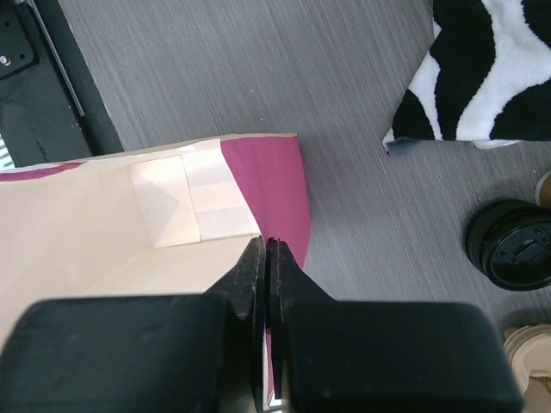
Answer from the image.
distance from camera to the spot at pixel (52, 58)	0.412 m
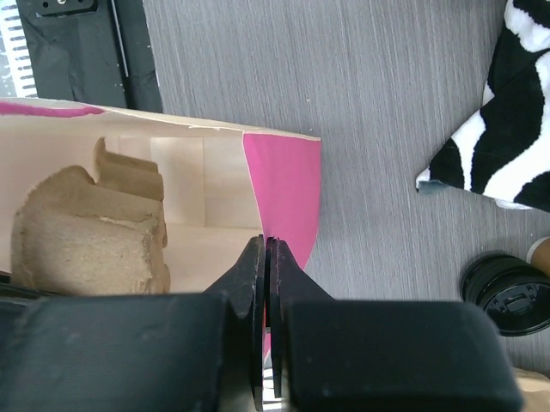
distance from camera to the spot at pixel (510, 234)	0.425 m
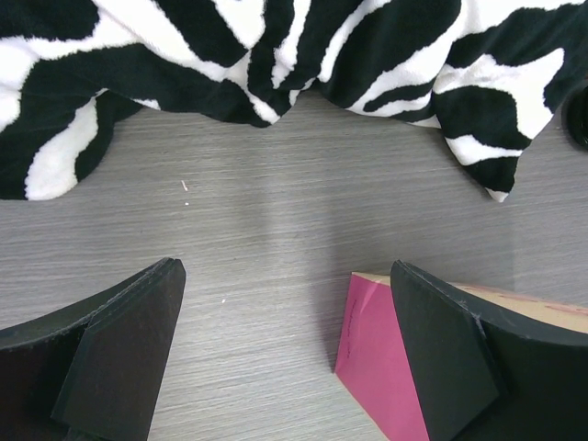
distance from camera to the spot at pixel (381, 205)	0.388 m
